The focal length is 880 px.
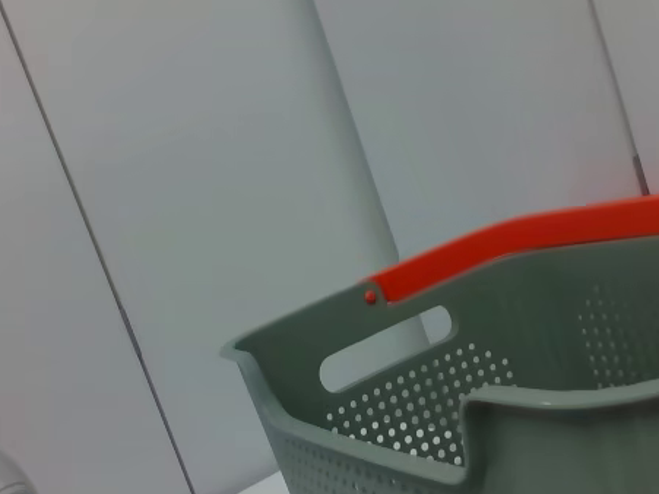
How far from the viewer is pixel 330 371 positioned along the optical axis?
0.930 metres

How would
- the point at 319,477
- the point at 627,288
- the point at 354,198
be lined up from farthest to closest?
the point at 354,198, the point at 627,288, the point at 319,477

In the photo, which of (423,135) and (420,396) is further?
(423,135)

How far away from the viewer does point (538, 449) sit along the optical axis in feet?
0.929

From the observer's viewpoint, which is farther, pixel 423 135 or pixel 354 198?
pixel 354 198

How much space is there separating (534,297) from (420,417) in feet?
0.390

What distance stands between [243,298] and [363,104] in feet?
0.757

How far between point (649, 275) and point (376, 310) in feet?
0.584

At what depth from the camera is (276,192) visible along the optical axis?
918 mm

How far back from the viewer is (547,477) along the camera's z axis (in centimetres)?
28.6

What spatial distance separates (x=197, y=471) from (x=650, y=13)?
0.597 metres

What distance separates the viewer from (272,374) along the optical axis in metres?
0.570

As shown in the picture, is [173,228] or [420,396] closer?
[420,396]

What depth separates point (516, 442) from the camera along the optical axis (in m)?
0.290

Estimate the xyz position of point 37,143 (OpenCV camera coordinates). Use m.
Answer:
(-0.270, -0.095, 0.821)

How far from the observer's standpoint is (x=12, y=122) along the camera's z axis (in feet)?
2.663

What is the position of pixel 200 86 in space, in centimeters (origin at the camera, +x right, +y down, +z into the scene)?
(-12.8, -15.9, 88.6)

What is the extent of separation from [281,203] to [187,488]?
30.4 centimetres

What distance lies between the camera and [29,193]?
2.680ft

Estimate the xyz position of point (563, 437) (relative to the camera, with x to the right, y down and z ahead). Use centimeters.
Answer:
(7.2, 5.8, 27.2)

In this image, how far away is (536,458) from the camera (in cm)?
28.6

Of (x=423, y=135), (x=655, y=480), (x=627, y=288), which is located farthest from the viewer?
(x=423, y=135)

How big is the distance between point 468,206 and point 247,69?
0.925 ft
